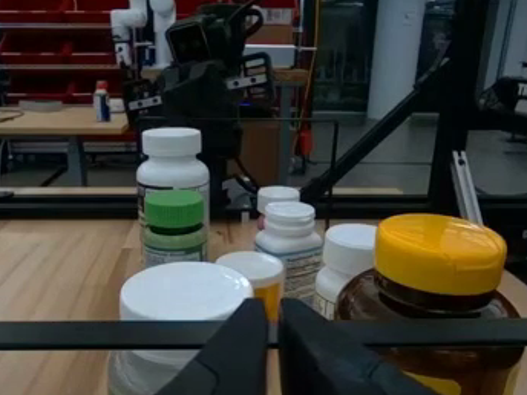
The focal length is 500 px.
Left/right offset of the white cap at column 167, row 141 with respect to the end effector?
0.068m left, approximately.
Along the approach direction, how far is the white cap at column 167, row 141 past the fingertips?
Around 0.327m to go.
What is the separation between the fingertips and the green bottle?
About 0.251m straight-line.
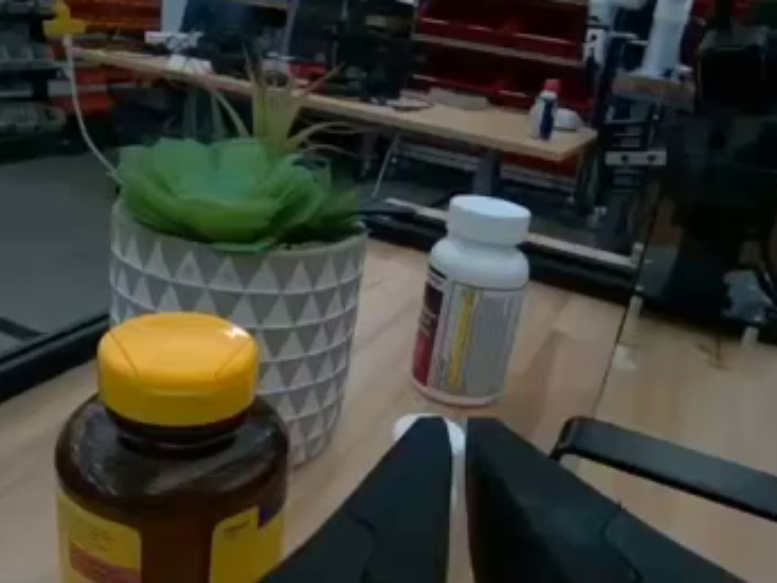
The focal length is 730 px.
Left/right offset of the yellow cap with respect to the end effector?
0.074m left, approximately.
Along the approach direction, how far is the white bottle at column 477, row 276 past the fingertips?
Around 0.343m to go.
